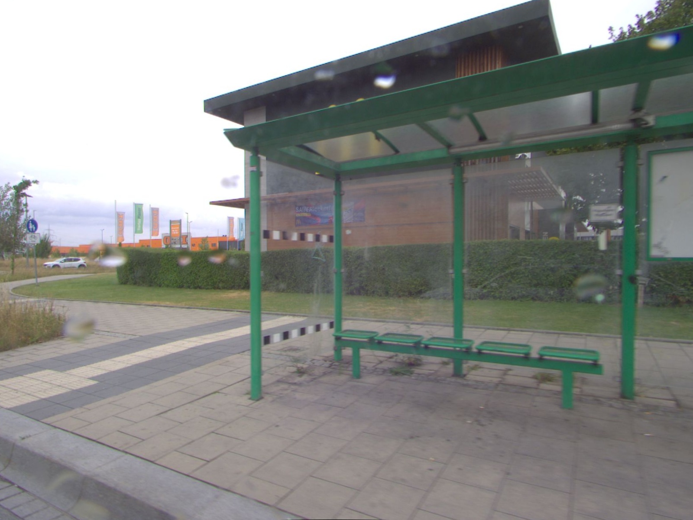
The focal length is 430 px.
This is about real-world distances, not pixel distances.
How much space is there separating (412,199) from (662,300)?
10358mm

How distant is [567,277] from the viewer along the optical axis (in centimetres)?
973

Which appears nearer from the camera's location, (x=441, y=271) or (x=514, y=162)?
(x=514, y=162)

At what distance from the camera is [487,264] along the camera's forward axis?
10.5 meters

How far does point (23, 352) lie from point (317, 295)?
24.6 ft

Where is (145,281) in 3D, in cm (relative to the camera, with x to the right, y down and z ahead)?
(-877, 89, 1829)

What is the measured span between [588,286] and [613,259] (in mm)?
1307

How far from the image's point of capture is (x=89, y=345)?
6505 mm

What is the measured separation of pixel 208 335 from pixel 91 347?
1723mm

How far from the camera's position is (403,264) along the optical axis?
11.6 metres

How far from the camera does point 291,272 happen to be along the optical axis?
44.7 feet

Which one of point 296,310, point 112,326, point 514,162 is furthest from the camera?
point 296,310

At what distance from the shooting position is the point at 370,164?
4.89 m

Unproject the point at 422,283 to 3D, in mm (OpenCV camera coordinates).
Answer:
(2007, 600, 11373)

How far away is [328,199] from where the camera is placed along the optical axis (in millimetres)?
20269

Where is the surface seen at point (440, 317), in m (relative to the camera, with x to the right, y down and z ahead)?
(1.77, 1.05, 8.05)

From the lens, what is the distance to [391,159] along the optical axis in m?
4.79

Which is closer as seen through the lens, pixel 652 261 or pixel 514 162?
pixel 652 261

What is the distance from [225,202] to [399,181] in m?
19.0

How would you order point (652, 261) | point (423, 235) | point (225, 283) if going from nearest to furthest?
point (652, 261)
point (225, 283)
point (423, 235)

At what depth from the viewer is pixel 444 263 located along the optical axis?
11.1 meters

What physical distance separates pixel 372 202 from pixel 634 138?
15.3m

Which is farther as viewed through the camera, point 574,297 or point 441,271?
point 441,271
